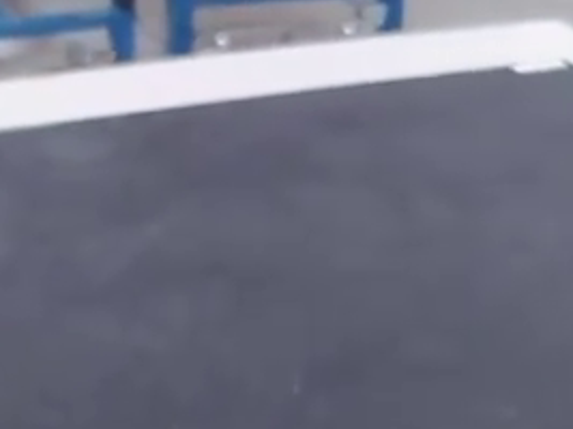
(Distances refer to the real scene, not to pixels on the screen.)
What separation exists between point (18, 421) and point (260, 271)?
0.218 m

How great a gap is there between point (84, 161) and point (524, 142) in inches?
14.48

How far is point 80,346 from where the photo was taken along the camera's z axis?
0.682 meters

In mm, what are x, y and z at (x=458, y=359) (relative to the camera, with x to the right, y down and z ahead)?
(99, 84, 677)

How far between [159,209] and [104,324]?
16.7 cm

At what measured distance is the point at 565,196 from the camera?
2.919 ft

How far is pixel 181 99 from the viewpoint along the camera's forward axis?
1.066m

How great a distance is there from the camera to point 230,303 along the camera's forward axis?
731 millimetres

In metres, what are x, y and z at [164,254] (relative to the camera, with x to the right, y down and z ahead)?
(-0.081, 0.026, 0.788)

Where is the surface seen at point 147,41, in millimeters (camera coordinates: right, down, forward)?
(-432, -536, 3644)

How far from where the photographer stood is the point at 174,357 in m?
0.675

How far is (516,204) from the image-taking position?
2.879 ft

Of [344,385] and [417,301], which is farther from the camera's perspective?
[417,301]

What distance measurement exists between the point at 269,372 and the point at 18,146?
0.391 metres

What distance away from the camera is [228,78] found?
111.8 cm

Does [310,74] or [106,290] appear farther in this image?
[310,74]

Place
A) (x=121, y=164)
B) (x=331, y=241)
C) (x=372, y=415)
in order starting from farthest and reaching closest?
(x=121, y=164), (x=331, y=241), (x=372, y=415)

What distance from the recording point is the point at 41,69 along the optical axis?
339.5 cm

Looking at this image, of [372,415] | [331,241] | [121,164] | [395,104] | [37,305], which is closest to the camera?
[372,415]

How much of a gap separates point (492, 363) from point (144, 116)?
460 millimetres

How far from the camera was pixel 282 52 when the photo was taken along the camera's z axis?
3.916 ft

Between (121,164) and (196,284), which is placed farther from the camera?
(121,164)

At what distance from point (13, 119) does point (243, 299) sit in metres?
0.370
